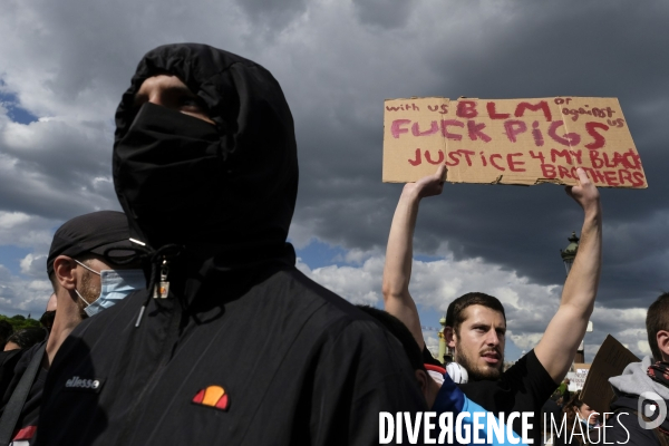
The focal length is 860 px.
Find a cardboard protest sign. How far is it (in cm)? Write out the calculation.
Pixel: (511, 142)
Opposite edges: (384, 135), (636, 148)
Apparent span = √((636 − 384)² + (148 − 135)²) = 252 px
Physical span ≈ 82.0 cm
Depth = focal length × physical span ÷ apparent span = 860 × 82.0 ÷ 252 = 279.8 cm
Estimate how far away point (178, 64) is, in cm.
178.2
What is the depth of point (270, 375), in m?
1.557
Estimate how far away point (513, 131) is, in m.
2.799
